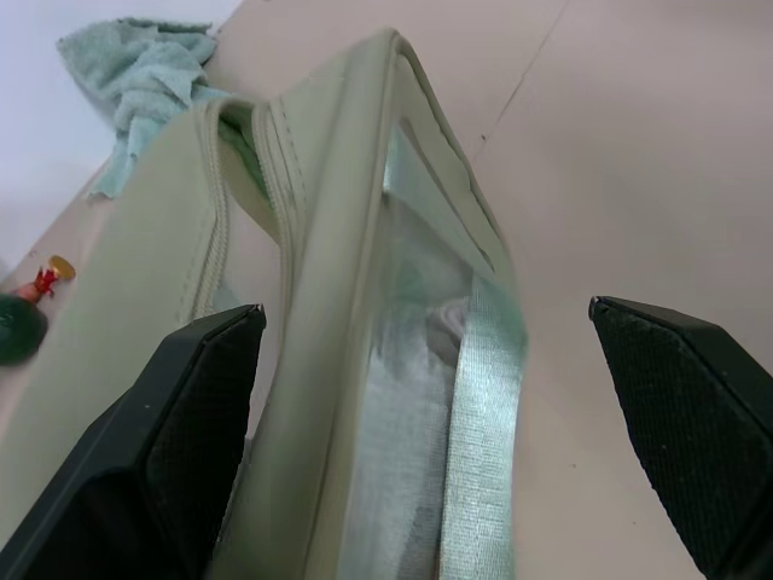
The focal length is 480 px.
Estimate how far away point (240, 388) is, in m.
0.084
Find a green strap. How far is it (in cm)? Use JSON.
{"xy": [483, 412], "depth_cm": 18.2}
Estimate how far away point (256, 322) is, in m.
0.097
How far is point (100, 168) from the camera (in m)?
0.494
